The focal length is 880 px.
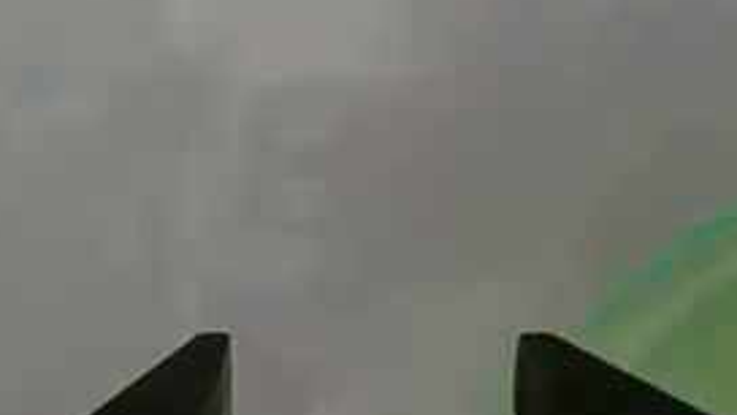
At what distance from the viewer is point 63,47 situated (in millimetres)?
172

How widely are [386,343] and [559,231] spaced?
4.1 centimetres

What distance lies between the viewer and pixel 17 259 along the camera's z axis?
18.2 centimetres

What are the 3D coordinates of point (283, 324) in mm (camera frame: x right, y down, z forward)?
(-18, 24, 180)

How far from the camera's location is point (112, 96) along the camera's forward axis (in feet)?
0.569

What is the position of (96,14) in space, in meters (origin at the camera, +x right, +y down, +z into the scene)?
(-0.054, -0.038, 0.170)

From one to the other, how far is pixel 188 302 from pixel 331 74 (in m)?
0.056

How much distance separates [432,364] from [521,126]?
0.167 feet

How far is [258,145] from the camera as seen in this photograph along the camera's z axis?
17.3 centimetres

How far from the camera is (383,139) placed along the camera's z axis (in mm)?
171

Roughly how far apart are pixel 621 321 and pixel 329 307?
0.057 meters

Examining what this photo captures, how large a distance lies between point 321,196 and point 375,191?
0.011 metres

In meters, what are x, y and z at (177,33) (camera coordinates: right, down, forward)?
(-0.038, -0.034, 0.170)

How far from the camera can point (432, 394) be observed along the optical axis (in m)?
0.181

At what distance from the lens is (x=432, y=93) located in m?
0.169

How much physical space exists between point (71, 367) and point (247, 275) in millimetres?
46

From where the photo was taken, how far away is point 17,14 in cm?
17.1

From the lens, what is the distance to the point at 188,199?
176 millimetres
